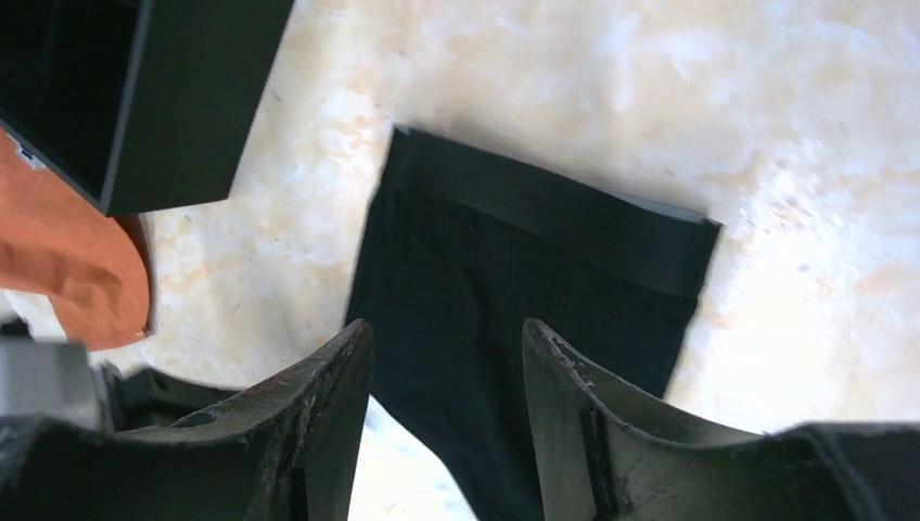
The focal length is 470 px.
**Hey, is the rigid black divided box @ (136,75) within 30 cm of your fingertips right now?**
yes

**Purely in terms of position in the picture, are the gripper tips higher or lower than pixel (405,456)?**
higher

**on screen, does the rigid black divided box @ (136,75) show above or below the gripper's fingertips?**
above

